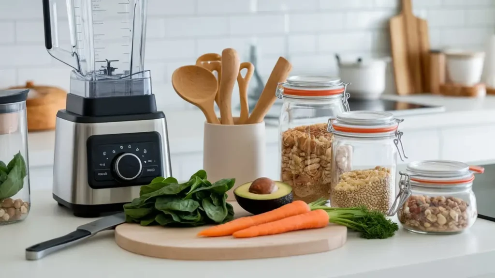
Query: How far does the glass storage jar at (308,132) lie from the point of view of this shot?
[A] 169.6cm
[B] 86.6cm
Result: [A]
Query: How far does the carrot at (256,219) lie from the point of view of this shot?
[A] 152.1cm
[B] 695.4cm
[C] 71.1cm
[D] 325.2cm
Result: [A]
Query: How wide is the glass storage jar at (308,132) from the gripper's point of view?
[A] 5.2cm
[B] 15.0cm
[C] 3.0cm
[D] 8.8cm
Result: [D]
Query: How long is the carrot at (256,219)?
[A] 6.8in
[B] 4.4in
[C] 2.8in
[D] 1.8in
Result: [A]
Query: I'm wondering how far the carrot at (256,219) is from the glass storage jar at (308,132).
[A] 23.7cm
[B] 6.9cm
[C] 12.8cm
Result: [A]
